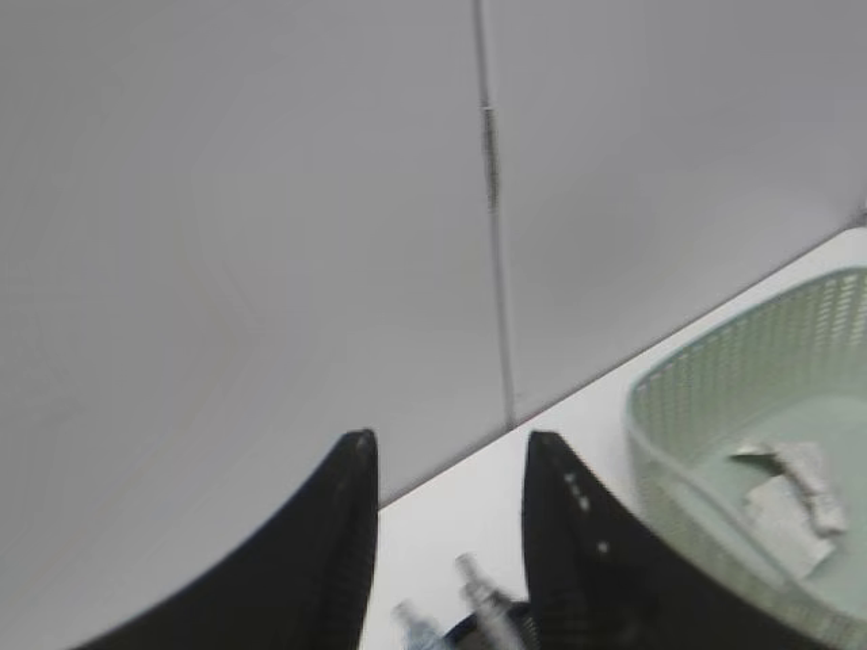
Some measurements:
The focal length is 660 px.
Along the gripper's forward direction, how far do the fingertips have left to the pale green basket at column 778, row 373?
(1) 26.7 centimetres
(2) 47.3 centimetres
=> 1
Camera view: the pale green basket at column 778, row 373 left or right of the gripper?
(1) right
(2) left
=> 1
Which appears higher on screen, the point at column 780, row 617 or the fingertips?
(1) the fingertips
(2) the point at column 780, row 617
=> 1
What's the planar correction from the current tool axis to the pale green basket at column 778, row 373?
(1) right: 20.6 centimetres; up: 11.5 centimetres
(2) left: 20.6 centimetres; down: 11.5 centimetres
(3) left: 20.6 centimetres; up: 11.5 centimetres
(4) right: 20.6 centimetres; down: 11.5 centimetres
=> 4
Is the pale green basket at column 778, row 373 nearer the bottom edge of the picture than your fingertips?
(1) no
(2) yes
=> 1
